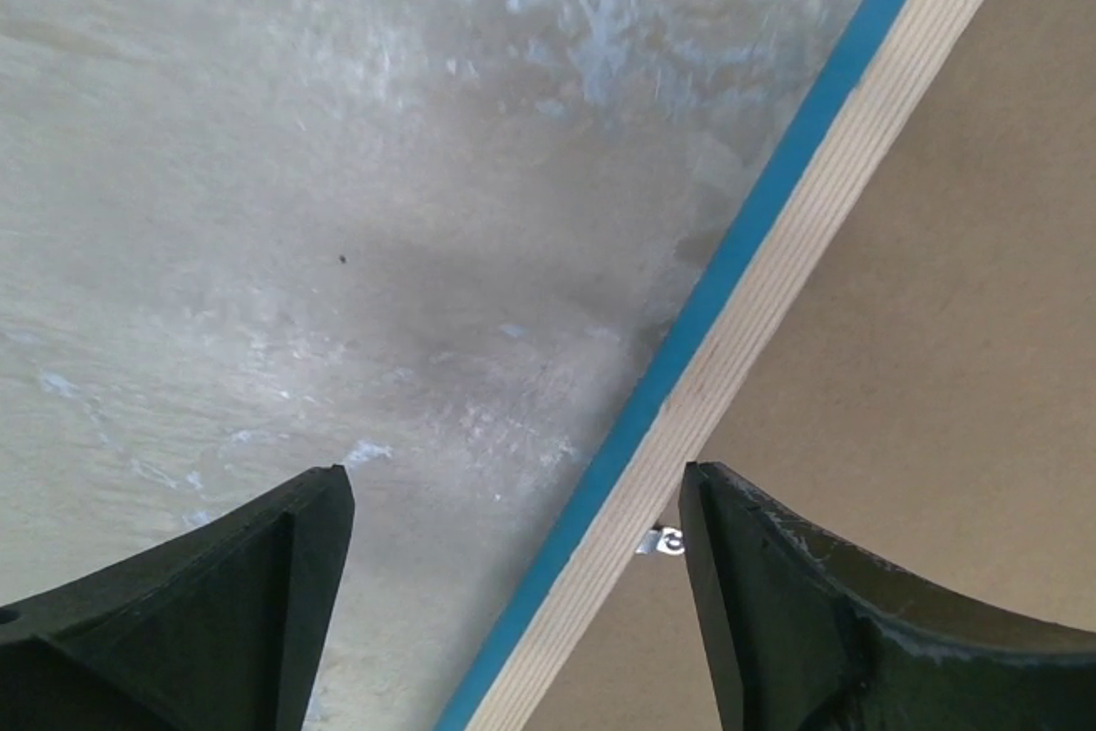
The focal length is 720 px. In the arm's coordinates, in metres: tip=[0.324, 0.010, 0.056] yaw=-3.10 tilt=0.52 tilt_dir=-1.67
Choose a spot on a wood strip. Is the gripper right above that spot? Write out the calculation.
Wood strip: at (521, 678)
Going straight down, the gripper lands at: (511, 406)
Offset right in the picture ≈ 0.002 m
Offset up in the picture ≈ -0.082 m
Picture right, in the arm's axes = (cos(yaw), sin(yaw)) = (cos(-3.10), sin(-3.10)) = (-0.999, -0.042)
Picture up, in the arm's axes = (-sin(yaw), cos(yaw)) = (0.042, -0.999)
Move = offset right · picture right + offset up · picture up = 0.002 · (-0.999, -0.042) + (-0.082) · (0.042, -0.999) = (-0.005, 0.082) m
New position = tip + move = (0.324, 0.010) + (-0.005, 0.082) = (0.319, 0.092) m
Length of the move = √((-0.005)² + 0.082²) = 0.082 m
Lined up (within 0.02 m)? 0.082 ≥ 0.02, so no
